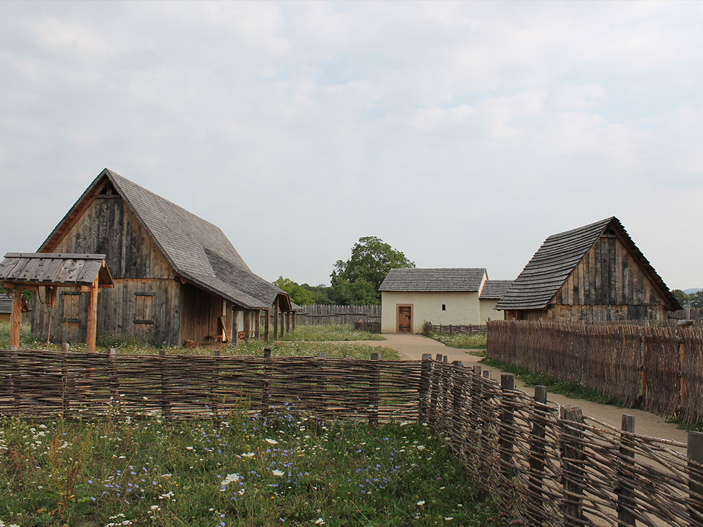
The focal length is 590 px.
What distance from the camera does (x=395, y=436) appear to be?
7.61 m

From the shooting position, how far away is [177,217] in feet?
90.1

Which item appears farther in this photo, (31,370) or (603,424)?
(31,370)

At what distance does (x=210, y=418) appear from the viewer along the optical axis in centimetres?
797

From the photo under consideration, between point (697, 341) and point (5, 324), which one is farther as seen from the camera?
point (5, 324)

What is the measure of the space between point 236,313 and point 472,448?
2268 centimetres

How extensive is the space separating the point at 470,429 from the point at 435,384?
1.74 meters

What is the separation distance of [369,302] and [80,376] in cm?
5164

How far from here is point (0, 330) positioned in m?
29.9

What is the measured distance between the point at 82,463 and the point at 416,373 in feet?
14.6

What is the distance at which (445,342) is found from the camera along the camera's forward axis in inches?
1165

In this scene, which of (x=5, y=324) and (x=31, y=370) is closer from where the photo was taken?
(x=31, y=370)

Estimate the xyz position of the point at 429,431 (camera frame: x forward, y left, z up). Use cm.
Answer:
(775, -104, -223)

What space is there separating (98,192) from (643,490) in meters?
22.1

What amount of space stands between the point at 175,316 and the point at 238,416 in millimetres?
14260

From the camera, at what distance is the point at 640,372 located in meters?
10.3

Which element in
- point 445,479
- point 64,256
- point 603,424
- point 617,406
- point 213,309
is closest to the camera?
point 603,424

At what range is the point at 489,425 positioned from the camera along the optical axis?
18.8 ft

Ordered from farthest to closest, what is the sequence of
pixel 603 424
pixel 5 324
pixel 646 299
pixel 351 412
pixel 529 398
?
pixel 5 324, pixel 646 299, pixel 351 412, pixel 529 398, pixel 603 424

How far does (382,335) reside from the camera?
3564cm

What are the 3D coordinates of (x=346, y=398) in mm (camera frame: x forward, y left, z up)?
(8235, 64, -1894)

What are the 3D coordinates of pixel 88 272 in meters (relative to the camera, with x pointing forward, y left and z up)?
(13.85, 6.19, -0.21)

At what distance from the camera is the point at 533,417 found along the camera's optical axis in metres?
4.71
